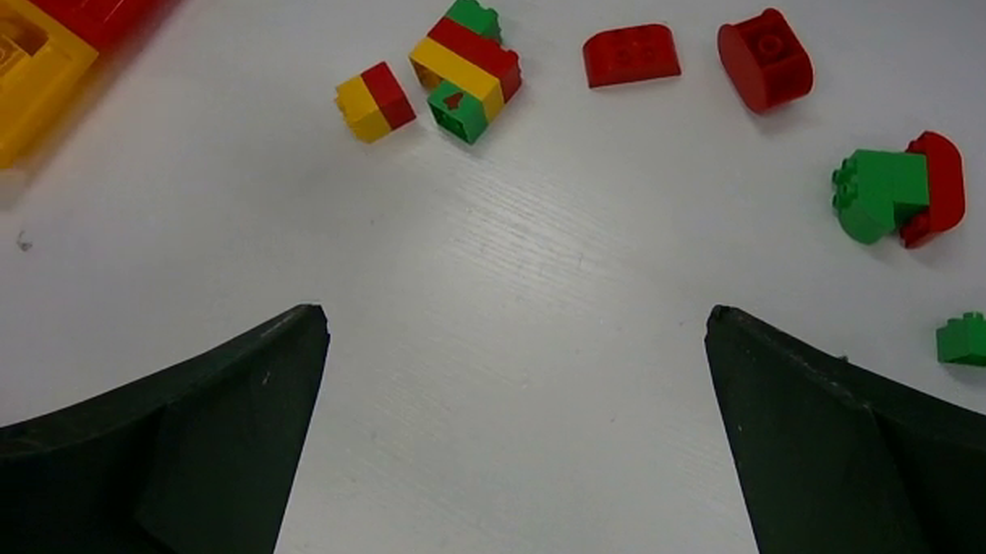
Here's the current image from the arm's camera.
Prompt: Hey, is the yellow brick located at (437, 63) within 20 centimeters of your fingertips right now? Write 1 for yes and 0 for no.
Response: 0

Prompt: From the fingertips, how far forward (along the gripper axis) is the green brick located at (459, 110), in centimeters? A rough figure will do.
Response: 24 centimeters more.

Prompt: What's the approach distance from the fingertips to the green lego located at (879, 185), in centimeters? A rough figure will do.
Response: 17 centimeters along the approach axis.

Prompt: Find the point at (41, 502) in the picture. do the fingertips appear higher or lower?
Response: The fingertips are higher in the picture.

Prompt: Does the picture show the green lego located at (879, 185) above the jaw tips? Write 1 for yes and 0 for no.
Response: 1.

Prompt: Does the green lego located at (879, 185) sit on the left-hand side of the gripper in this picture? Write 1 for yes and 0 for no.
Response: 0

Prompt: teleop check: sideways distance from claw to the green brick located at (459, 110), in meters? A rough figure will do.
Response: Roughly 0.04 meters left.

